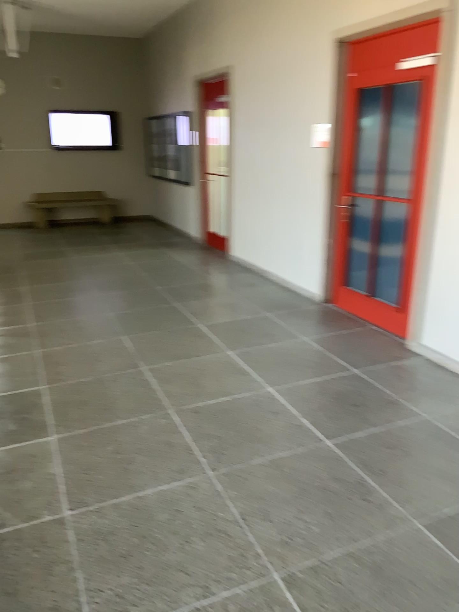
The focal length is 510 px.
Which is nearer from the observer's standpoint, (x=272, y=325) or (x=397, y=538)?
(x=397, y=538)

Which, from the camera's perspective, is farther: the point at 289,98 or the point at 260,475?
the point at 289,98

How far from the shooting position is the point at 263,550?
204 cm

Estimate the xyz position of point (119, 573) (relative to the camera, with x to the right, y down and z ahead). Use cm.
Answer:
(-42, 105, 194)

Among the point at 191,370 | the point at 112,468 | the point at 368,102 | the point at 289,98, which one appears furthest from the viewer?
the point at 289,98

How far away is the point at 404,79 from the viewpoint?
3799mm

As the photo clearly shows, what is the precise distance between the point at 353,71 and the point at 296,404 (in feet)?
9.73

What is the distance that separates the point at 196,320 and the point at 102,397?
4.95 ft

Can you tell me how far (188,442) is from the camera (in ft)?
9.10

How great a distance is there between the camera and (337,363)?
374 cm

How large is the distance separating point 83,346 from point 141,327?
575 millimetres

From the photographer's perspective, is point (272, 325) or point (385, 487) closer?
point (385, 487)

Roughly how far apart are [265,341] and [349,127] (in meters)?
2.06

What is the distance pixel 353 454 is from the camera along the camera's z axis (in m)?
2.67

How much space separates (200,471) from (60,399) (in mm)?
1184

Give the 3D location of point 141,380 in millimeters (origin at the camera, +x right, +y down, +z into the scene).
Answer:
(-601, 555, 3494)

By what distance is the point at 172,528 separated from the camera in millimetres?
2162

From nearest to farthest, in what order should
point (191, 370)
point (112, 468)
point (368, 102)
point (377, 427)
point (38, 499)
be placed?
point (38, 499) < point (112, 468) < point (377, 427) < point (191, 370) < point (368, 102)

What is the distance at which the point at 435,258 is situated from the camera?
12.3 ft

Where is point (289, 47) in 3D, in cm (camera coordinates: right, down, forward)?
(57, -234, 474)

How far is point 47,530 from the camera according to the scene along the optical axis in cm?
215

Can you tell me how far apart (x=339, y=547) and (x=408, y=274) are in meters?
2.34

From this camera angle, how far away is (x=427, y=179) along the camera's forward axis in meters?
3.65
